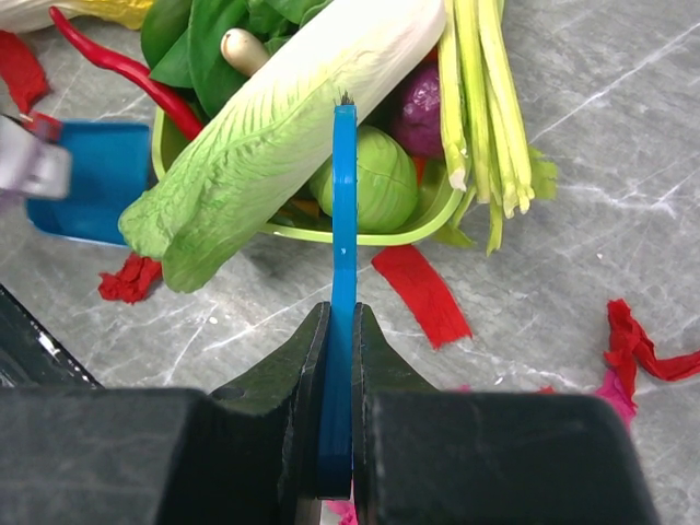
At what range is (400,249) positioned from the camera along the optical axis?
0.425 m

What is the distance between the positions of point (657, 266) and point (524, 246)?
0.125 m

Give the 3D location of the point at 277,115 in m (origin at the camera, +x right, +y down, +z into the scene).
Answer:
(-0.056, -0.100, 0.297)

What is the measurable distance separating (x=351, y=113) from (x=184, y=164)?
20.1 centimetres

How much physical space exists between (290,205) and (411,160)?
12.1 centimetres

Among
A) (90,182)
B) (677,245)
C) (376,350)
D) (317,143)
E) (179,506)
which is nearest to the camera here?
(179,506)

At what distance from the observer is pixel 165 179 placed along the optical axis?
31.8cm

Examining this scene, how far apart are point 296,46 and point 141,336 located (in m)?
0.333

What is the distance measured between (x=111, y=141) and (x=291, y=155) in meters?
0.248

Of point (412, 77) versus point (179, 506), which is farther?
point (412, 77)

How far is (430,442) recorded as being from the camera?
31 millimetres

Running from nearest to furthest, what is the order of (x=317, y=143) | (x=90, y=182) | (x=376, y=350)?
(x=376, y=350)
(x=317, y=143)
(x=90, y=182)

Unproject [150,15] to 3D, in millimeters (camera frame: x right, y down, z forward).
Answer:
(-167, -197, 343)

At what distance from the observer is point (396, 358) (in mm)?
94

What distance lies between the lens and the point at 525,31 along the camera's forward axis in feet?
1.414

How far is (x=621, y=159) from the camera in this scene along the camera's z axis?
413 millimetres

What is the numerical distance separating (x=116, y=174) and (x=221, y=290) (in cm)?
16.0

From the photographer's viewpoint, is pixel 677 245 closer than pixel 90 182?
Yes

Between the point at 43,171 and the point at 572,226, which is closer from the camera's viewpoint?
the point at 43,171

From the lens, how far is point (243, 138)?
30.0cm

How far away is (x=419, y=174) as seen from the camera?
1.340 ft

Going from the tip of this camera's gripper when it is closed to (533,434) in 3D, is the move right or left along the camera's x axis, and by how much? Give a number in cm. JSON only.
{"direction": "right", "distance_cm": 1.8}

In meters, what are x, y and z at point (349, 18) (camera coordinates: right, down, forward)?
(-0.006, -0.167, 0.295)

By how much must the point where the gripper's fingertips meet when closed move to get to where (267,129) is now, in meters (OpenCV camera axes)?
(-0.058, -0.109, 0.149)

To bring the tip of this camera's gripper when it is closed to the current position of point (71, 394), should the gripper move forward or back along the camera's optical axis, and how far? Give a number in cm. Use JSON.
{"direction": "back", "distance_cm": 11.5}

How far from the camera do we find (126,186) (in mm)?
438

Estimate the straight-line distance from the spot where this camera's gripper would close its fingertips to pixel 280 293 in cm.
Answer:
30.0
